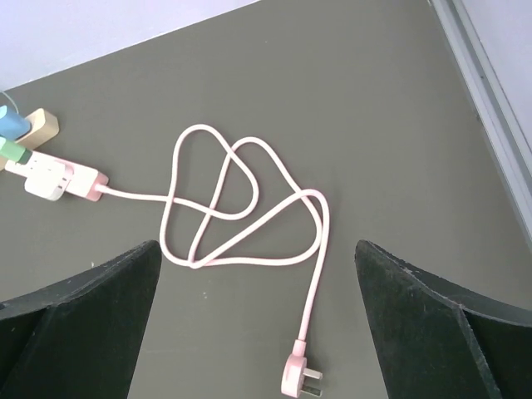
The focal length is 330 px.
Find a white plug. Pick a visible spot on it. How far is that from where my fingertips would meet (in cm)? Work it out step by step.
Where the fingertips would meet: at (257, 246), depth ≈ 14.9 cm
White plug: at (48, 179), depth ≈ 47.4 cm
Forward = object depth - fingertip depth = 47.4 - 14.9 = 32.5 cm
Right of the fingertips ≈ -31.6 cm
Down from the fingertips ≈ -5.4 cm
Distance = √(forward² + right² + down²) = √(32.5² + (-31.6)² + (-5.4)²) = 45.7 cm
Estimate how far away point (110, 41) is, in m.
0.599
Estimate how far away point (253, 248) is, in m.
0.393
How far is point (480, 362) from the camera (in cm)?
6.6
